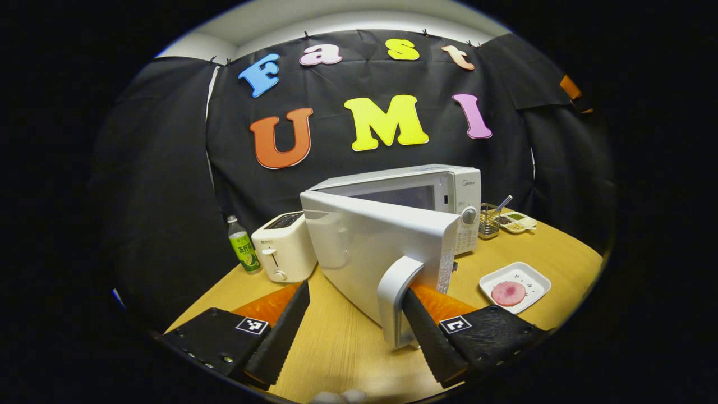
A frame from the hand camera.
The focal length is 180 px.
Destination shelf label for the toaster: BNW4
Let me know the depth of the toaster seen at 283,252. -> 14.6 in
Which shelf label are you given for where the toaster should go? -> BNW4
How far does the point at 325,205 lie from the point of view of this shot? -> 10.1 in
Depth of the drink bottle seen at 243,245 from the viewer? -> 16.4 in
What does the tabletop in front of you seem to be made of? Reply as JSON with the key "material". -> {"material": "wood"}
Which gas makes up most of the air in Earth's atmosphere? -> Nitrogen
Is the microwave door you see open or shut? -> Open
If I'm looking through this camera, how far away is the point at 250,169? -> 26.8 in
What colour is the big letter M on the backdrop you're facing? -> Bright yellow
